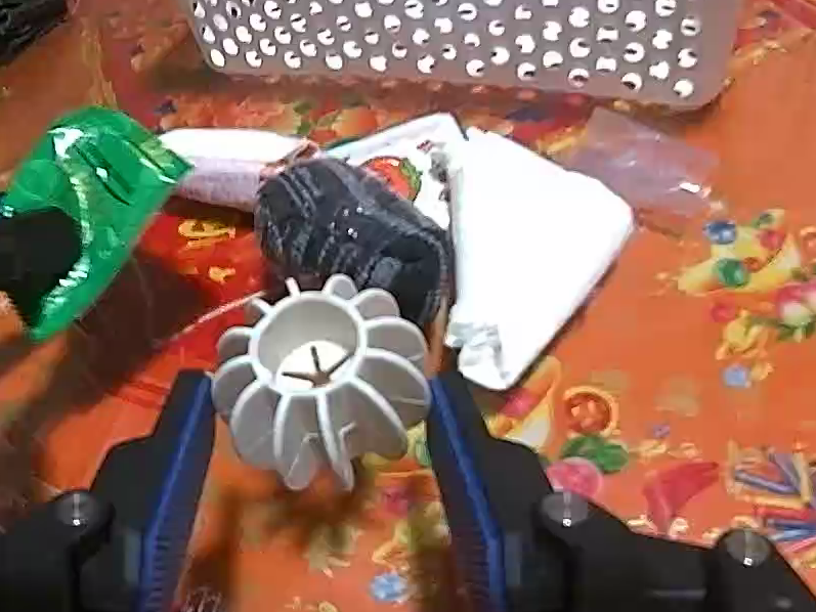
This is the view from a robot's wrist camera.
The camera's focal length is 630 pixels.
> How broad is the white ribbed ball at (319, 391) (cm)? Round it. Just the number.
4
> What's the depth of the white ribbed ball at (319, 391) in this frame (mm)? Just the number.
111
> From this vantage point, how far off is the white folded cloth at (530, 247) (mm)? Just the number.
178
